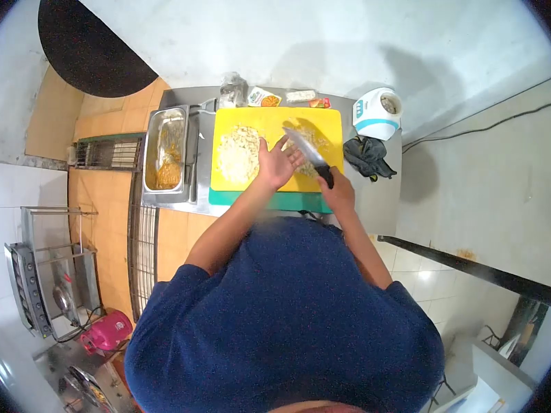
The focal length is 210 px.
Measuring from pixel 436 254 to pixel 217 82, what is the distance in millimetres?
1144

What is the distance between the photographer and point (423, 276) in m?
1.574

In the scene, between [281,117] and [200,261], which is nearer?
[200,261]

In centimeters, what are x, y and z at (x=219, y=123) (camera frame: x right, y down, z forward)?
(-19.7, -29.1, 68.7)

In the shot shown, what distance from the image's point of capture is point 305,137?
2.178ft

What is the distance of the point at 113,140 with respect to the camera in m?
1.400

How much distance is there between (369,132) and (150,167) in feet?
2.639

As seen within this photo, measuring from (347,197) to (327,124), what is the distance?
0.295 metres

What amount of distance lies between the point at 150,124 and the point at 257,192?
54.2cm

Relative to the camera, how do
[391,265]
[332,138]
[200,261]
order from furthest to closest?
[391,265], [332,138], [200,261]

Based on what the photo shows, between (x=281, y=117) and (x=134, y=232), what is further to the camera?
(x=134, y=232)

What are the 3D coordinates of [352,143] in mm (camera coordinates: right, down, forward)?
(269, -217, 680)

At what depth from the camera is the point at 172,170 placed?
0.703 meters

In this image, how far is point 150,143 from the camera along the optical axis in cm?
66.9

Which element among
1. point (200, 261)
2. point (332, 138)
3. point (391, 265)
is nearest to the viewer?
point (200, 261)

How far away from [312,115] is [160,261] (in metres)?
1.575

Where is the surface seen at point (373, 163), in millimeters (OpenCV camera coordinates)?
(348, -150, 682)

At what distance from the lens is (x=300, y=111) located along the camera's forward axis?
68.1 cm

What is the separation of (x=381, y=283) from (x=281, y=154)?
411mm

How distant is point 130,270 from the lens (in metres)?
1.548

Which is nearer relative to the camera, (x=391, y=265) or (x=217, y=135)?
(x=217, y=135)

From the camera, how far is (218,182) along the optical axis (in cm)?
69.5

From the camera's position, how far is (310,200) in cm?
68.4
